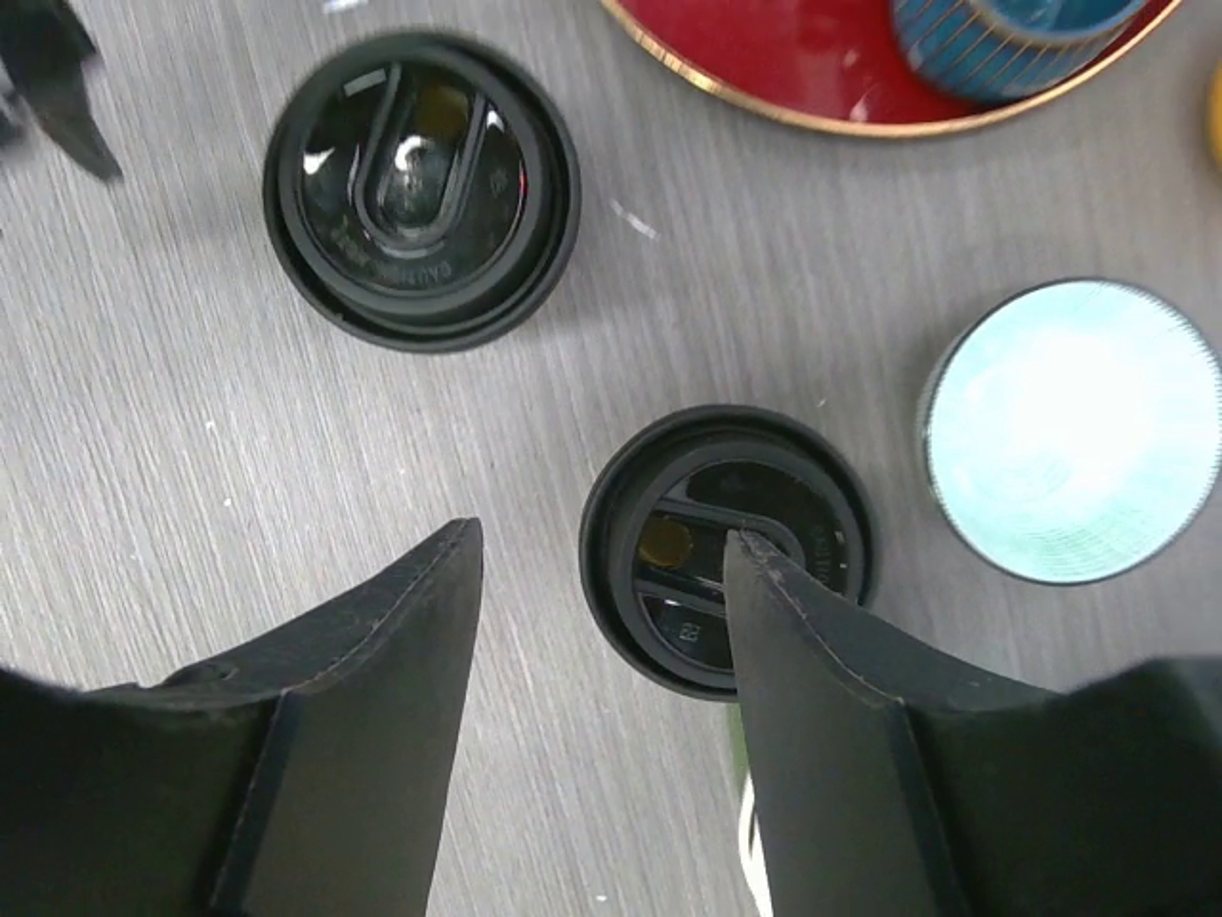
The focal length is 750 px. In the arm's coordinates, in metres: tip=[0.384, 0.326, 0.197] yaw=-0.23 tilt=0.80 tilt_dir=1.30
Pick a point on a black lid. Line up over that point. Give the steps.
Black lid: pixel (422, 186)
Where the gripper would land: (593, 504)
Gap right in the image ≈ -0.047 m
Gap up in the image ≈ 0.086 m
Image right, in the arm's axes = (cos(yaw), sin(yaw)) = (cos(-0.23), sin(-0.23)) = (0.974, -0.228)
Image up, in the arm's axes = (-sin(yaw), cos(yaw)) = (0.228, 0.974)
Move = gap right * image right + gap up * image up = -0.047 * (0.974, -0.228) + 0.086 * (0.228, 0.974) = (-0.026, 0.094) m
Goal = tip + move = (0.384, 0.326) + (-0.026, 0.094) = (0.358, 0.420) m
Length of the move = sqrt((-0.026)^2 + 0.094^2) = 0.098 m
Already lined up (within 0.02 m)? 0.098 >= 0.02, so no
